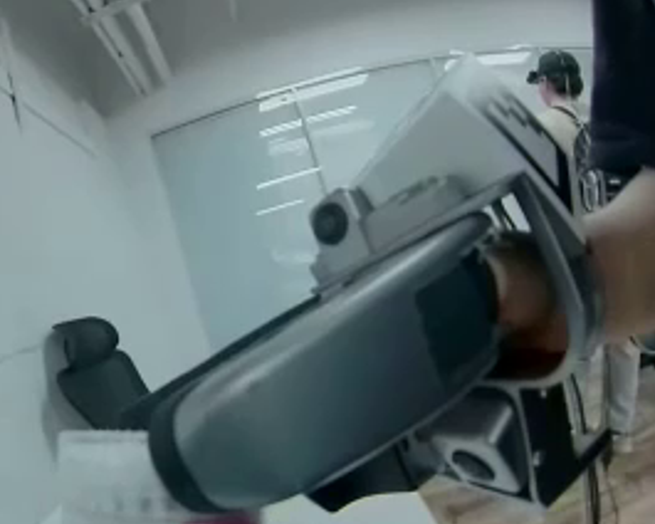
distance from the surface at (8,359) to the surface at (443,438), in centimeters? Approx. 107.9 cm.
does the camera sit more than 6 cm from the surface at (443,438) Yes.
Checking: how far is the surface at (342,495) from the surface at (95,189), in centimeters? Approx. 217.8 cm.
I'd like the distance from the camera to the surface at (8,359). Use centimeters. Approx. 72.9 cm.
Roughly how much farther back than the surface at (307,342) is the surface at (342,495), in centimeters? Approx. 5.9 cm.
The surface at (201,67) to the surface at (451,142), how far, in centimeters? Approx. 303.6 cm.
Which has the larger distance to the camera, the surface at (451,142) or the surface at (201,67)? The surface at (201,67).
